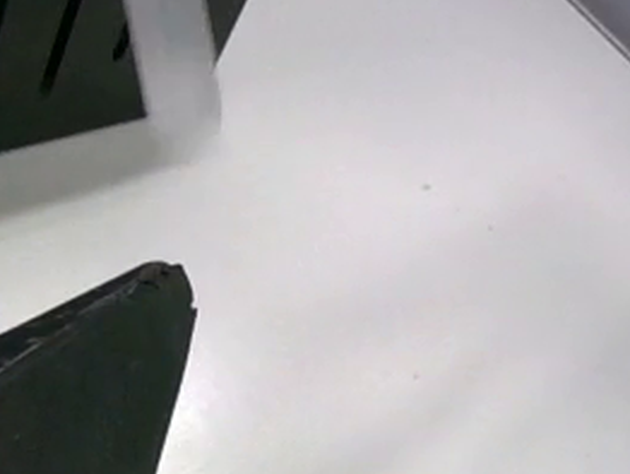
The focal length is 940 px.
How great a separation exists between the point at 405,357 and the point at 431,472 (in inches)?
2.31

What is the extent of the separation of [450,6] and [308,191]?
25.1 centimetres

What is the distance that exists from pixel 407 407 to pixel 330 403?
0.038 m

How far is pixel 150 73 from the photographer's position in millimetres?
228

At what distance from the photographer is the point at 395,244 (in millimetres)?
501

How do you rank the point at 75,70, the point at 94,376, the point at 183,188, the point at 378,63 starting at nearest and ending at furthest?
the point at 94,376 < the point at 75,70 < the point at 183,188 < the point at 378,63

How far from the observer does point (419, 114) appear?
1.904 ft

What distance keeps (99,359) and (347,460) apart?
11.68 inches

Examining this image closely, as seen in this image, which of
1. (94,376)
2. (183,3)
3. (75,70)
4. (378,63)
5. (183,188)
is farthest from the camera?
(378,63)

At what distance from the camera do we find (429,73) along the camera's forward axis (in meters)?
0.612

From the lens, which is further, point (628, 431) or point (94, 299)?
point (628, 431)

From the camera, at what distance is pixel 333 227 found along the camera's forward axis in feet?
1.611

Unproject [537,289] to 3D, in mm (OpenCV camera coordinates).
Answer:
(125, 30, 522)

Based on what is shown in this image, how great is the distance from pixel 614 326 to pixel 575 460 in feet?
0.344

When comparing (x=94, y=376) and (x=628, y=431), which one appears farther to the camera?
(x=628, y=431)

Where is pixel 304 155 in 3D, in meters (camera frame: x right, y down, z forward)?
(-0.004, -0.044, 0.515)

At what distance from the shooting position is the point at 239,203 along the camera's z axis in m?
0.475

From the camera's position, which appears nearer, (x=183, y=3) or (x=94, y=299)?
(x=94, y=299)

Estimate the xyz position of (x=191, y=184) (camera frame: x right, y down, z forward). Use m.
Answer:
(-0.057, -0.026, 0.471)

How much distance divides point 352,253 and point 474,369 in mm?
85

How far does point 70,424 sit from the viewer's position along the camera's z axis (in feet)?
0.386

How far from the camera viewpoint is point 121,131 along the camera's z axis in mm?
474

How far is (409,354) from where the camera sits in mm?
457
